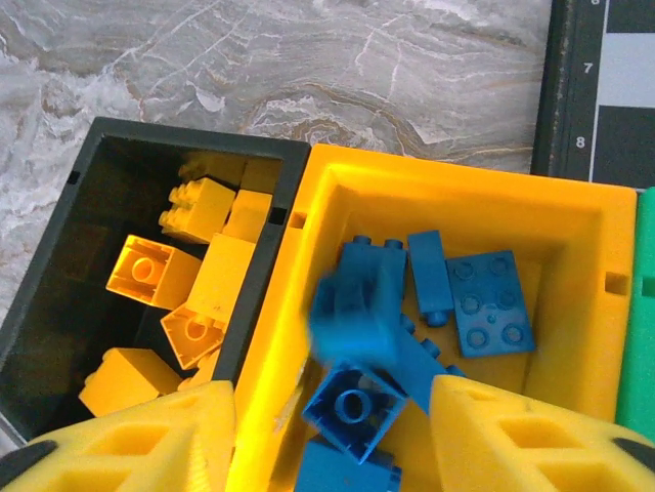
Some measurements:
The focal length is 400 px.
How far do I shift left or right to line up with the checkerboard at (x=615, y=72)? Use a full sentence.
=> To be in line with the checkerboard at (x=615, y=72), the fingertips should slide 0.134 metres to the right.
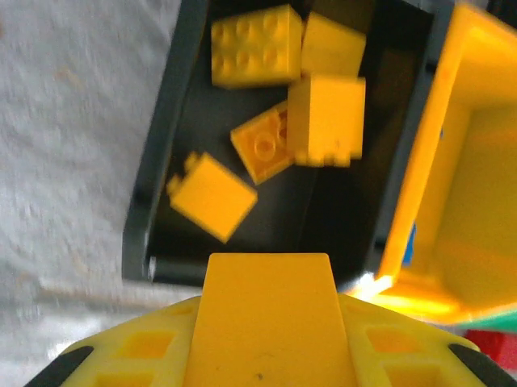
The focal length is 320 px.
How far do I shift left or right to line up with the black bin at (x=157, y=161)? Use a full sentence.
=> To be in line with the black bin at (x=157, y=161), the fingertips should slide 0.042 metres to the left.
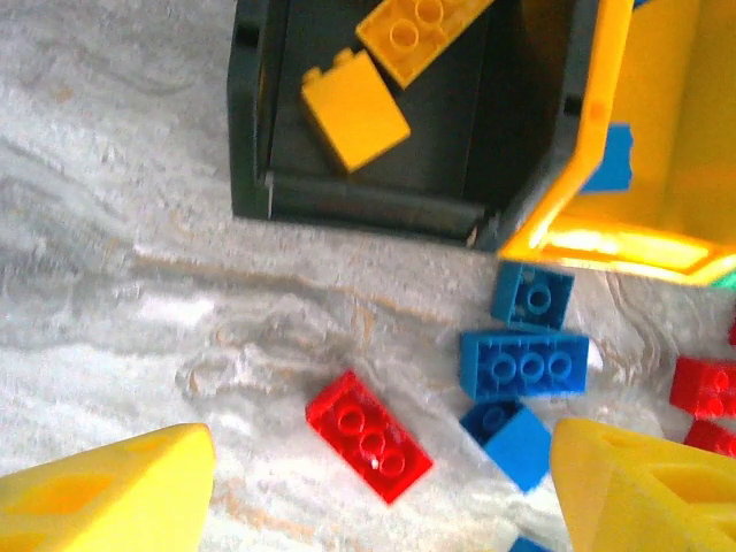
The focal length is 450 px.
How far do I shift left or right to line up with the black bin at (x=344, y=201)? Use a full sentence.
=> To be in line with the black bin at (x=344, y=201), the fingertips should slide 0.015 metres to the left.
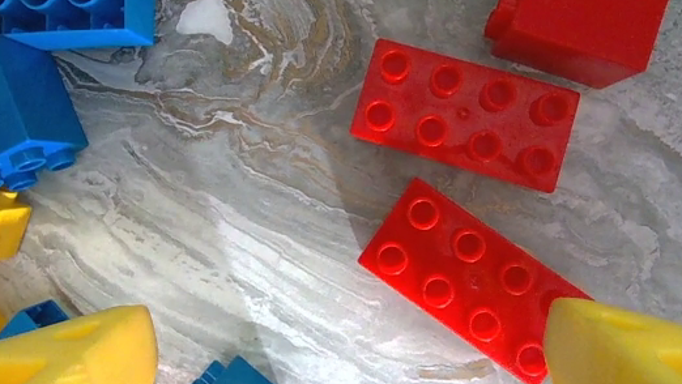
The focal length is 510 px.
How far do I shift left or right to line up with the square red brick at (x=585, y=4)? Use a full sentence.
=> To be in line with the square red brick at (x=585, y=4), the fingertips should slide 0.066 metres to the right.
